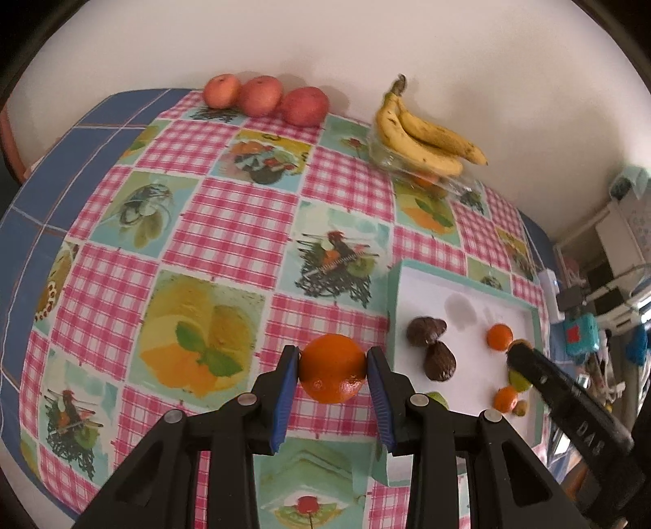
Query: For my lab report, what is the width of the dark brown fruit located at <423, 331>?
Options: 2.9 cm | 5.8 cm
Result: 2.9 cm
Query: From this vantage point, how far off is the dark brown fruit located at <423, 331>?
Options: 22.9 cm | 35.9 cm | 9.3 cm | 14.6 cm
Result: 22.9 cm
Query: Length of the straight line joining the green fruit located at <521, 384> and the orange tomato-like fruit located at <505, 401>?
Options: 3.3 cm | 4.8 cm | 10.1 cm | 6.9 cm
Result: 4.8 cm
